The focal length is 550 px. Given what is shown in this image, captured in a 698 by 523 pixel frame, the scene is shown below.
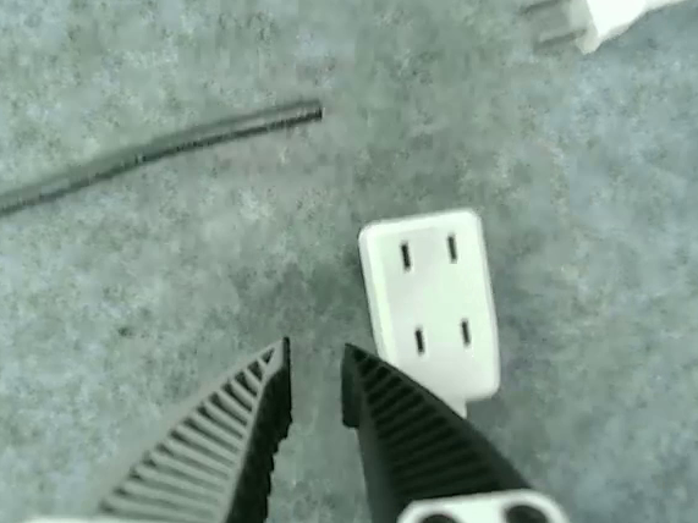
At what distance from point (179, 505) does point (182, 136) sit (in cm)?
11.0

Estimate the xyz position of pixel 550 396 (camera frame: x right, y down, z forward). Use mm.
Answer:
(58, 39, 160)

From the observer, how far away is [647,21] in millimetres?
179

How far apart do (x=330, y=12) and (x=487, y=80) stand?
52 millimetres

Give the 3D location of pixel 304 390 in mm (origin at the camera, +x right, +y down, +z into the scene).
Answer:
(-12, 36, 154)

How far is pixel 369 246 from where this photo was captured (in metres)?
0.139

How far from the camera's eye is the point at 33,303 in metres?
0.150

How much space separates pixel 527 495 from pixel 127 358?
11.2 centimetres

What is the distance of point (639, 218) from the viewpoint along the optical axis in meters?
0.170

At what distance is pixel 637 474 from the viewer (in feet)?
0.523

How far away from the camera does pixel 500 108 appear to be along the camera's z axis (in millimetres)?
170

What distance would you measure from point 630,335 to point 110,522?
0.483 ft

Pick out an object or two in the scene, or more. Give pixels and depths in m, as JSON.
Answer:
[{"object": "outlet", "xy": [434, 293], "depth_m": 0.139}, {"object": "table", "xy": [111, 288], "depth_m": 0.152}]

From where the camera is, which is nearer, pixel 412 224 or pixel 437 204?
pixel 412 224

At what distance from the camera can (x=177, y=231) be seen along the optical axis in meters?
0.156

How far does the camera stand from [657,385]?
163mm
